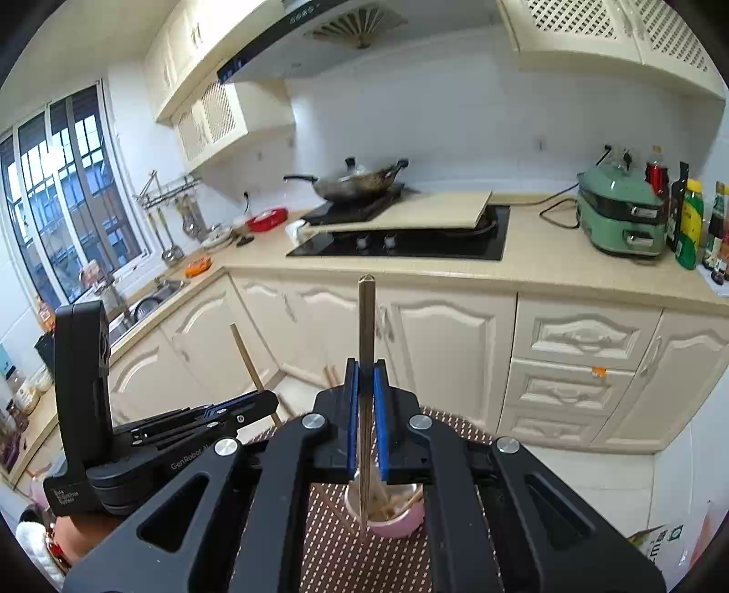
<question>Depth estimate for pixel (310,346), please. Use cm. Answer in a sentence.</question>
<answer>Looking through the camera, pixel (310,346) is about 118.9 cm away.</answer>
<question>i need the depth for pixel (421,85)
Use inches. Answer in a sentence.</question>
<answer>The distance from the camera to pixel (421,85) is 32.6 in.</answer>
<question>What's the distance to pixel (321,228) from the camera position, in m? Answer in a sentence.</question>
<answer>Pixel (321,228) sits 0.932 m from the camera.</answer>
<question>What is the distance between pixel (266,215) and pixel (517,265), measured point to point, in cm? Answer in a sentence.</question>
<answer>The direct distance between pixel (266,215) and pixel (517,265) works out to 137.2 cm.</answer>
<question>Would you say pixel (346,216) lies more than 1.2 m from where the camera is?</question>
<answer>no</answer>
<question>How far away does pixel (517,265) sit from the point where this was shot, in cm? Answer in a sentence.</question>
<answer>In this image, the depth of pixel (517,265) is roughly 57.9 cm.</answer>
